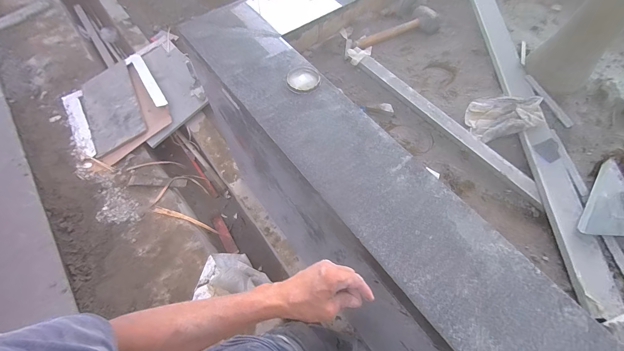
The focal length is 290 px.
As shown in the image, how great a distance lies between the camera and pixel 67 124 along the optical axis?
2231 millimetres

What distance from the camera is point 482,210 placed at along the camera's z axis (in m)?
0.738

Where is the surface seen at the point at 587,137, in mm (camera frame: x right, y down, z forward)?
(767, -107, 797)

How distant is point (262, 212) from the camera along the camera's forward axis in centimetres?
164.3

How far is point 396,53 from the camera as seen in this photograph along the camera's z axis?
1001mm

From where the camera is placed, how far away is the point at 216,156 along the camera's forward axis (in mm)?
1910

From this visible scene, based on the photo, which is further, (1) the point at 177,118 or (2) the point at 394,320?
(1) the point at 177,118

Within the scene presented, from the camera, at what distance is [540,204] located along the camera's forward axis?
0.712 metres

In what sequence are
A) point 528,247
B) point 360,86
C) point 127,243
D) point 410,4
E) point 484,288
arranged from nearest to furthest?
1. point 484,288
2. point 528,247
3. point 360,86
4. point 410,4
5. point 127,243

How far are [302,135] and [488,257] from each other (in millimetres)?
454

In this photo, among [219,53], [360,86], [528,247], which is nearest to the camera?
[528,247]

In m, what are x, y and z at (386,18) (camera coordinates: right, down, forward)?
(0.290, -0.614, 1.118)

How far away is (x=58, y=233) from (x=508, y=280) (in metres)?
2.222

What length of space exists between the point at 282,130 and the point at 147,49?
2387 mm

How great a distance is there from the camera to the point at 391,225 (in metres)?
0.567

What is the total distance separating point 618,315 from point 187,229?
5.779 feet

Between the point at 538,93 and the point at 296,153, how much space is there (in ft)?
2.395

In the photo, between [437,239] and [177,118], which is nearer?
[437,239]

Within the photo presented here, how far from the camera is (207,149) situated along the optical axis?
1.990 m

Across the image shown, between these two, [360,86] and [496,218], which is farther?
[360,86]

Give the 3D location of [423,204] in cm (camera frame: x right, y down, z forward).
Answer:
(22.9, 6.0, 58.8)

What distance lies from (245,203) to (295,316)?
1.393 m

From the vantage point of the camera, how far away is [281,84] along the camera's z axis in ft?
2.492
